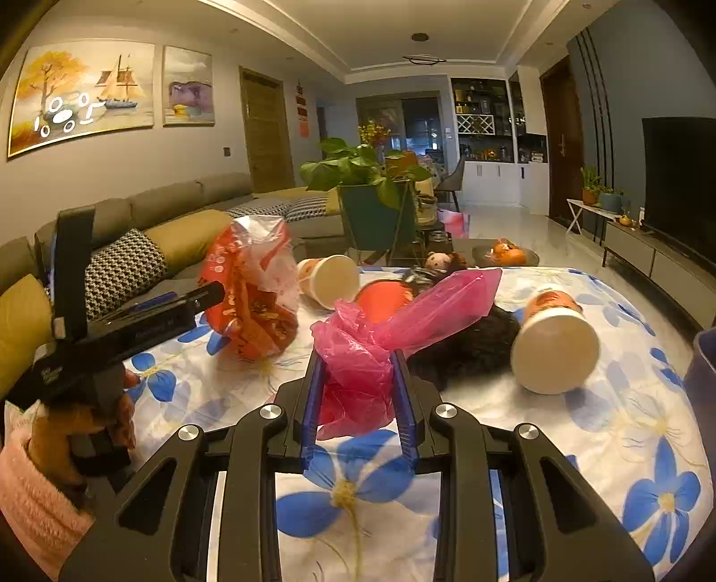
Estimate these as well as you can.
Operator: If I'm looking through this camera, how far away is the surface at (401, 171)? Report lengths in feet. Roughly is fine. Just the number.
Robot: 2
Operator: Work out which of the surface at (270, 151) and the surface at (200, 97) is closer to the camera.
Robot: surface at (200, 97)
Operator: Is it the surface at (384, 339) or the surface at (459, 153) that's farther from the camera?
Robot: surface at (459, 153)
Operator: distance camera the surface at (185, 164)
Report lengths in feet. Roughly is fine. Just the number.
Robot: 5
